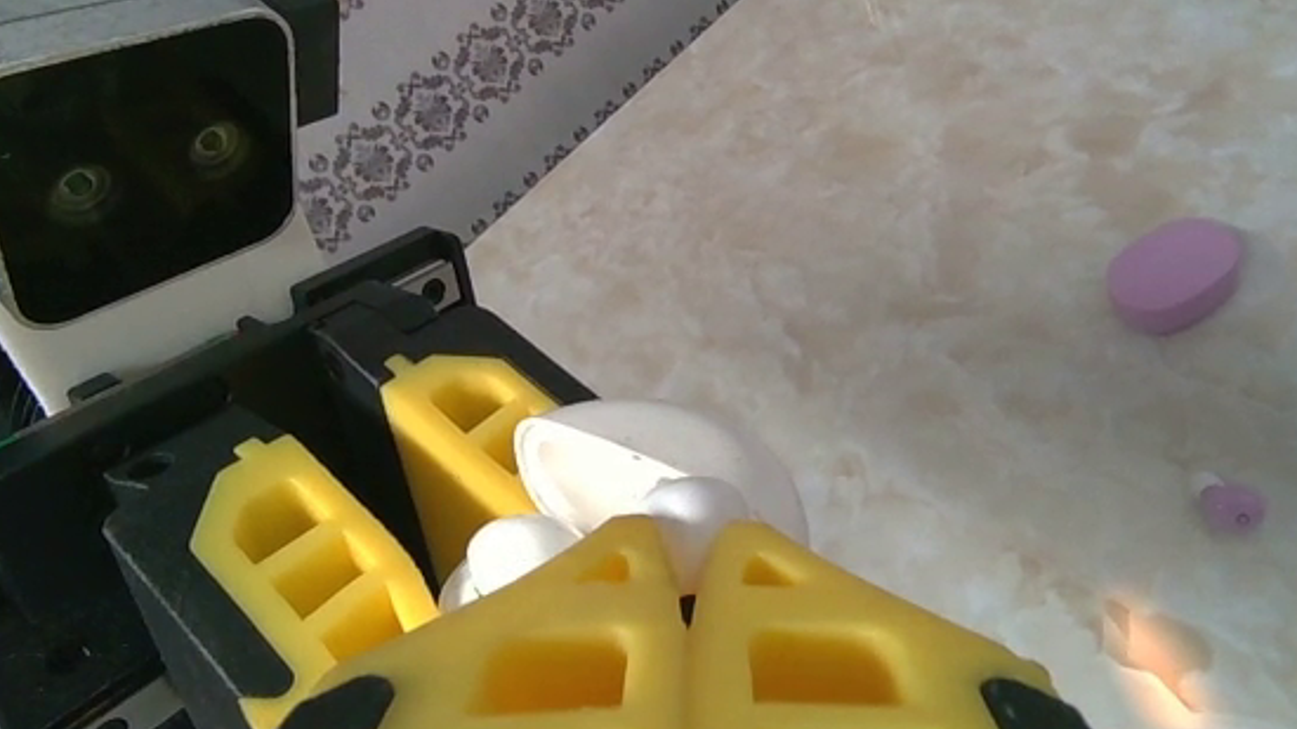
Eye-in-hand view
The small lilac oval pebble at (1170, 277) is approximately 6.3cm in width.
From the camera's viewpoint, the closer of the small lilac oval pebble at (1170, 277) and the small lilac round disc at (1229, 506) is the small lilac round disc.
